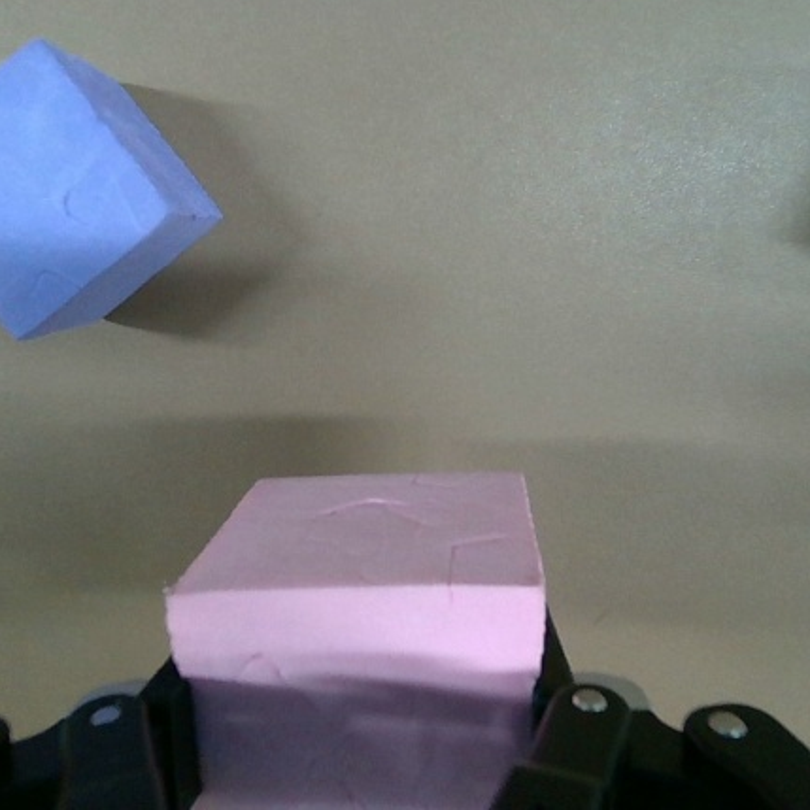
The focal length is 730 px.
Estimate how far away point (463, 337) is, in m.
0.267
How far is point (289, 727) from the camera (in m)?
0.119
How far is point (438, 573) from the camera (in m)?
0.120
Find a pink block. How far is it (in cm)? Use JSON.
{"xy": [355, 622], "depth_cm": 11.6}
